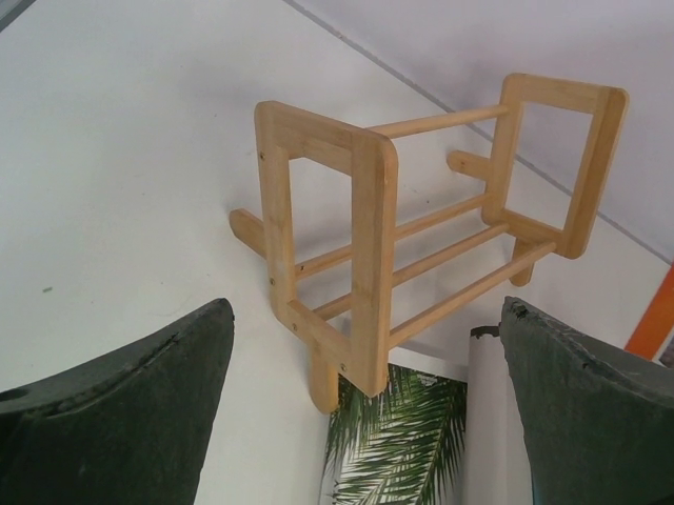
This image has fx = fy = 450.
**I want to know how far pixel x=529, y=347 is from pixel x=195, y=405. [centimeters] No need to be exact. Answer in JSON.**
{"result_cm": 9}

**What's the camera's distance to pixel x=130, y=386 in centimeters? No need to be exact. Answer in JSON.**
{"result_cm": 9}

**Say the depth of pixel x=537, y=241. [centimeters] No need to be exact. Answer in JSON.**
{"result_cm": 57}

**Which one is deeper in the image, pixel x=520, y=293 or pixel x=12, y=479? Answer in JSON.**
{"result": "pixel x=520, y=293"}

